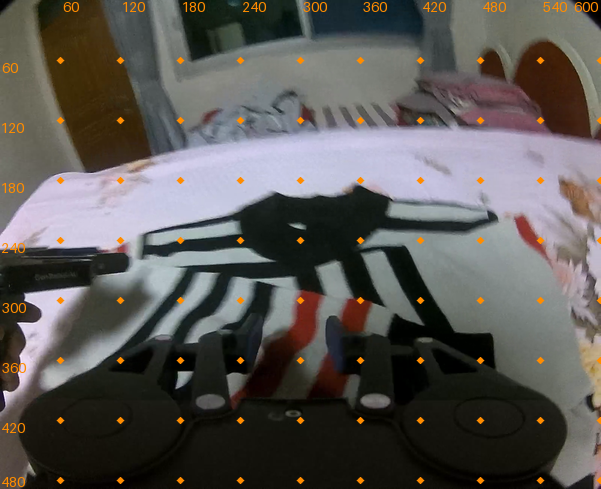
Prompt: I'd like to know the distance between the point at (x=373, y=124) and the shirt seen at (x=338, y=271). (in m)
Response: 1.31

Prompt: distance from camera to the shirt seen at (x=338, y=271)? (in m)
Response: 0.22

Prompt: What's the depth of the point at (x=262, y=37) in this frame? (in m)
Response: 1.39

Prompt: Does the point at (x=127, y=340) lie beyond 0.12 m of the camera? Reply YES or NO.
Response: YES

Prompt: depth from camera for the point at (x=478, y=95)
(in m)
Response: 0.72

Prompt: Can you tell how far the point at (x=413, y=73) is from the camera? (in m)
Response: 1.43

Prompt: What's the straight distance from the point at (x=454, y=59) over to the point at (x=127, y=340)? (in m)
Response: 2.09

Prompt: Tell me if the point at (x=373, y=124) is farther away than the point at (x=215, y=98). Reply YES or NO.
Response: NO

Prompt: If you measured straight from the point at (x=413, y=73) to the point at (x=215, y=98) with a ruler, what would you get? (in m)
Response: 1.33

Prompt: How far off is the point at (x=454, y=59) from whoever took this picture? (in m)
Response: 1.27

